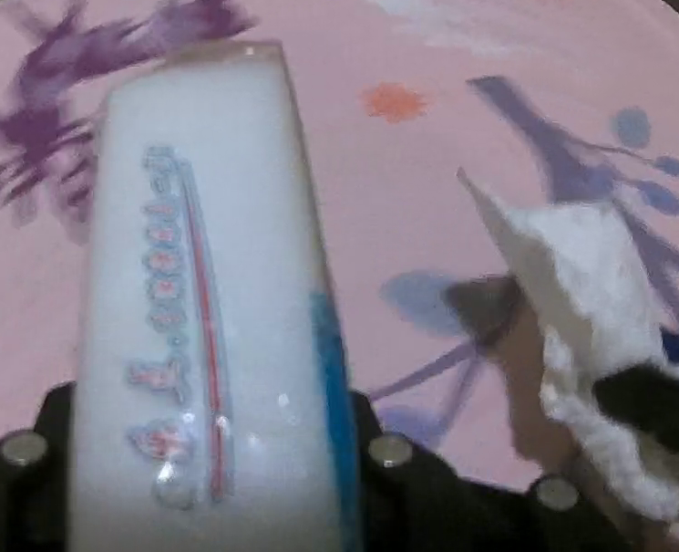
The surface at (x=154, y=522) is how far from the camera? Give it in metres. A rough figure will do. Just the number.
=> 0.06
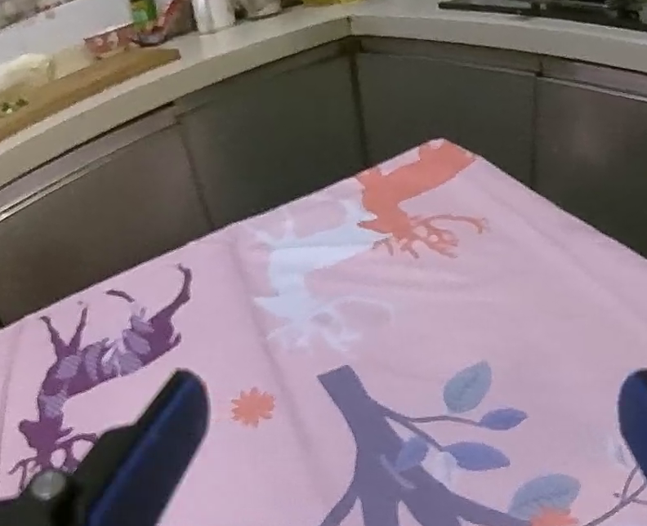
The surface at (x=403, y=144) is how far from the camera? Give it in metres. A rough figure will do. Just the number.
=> 0.93
